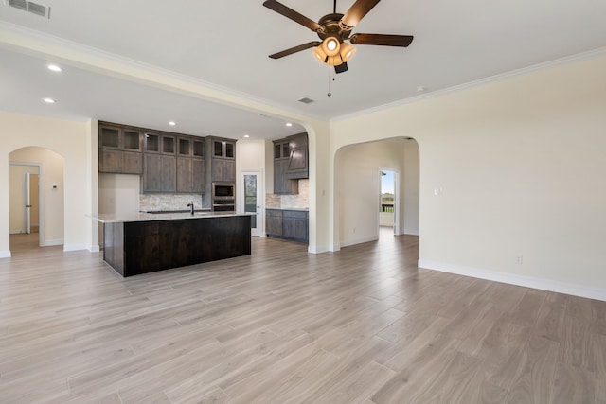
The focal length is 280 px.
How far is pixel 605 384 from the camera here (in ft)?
6.22

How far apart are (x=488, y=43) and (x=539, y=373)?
3.23 meters

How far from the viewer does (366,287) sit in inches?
153

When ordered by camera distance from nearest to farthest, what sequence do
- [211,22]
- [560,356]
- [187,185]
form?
[560,356]
[211,22]
[187,185]

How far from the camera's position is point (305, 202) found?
26.6 feet

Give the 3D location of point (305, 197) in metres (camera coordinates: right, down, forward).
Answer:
(0.07, -0.14, 8.15)

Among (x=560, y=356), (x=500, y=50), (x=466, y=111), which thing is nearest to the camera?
(x=560, y=356)

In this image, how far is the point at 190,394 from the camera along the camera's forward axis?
180 centimetres

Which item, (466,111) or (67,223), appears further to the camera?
(67,223)

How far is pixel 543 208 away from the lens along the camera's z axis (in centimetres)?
375

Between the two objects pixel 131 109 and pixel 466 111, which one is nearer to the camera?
pixel 466 111

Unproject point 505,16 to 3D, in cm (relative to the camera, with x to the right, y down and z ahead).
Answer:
(193, -177, 265)

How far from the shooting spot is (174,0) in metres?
2.46

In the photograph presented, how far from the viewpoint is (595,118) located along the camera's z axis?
3.39 meters

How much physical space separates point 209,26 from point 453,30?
2.50 meters

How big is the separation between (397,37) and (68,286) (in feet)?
16.5

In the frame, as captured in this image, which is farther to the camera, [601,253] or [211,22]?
[601,253]

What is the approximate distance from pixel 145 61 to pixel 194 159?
4639 millimetres

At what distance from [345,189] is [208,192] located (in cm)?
393

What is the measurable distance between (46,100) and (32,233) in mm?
6188

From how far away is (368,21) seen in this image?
9.03ft

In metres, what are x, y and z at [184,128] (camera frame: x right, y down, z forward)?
(-3.01, -1.87, 7.05)

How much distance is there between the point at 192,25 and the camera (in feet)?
9.19
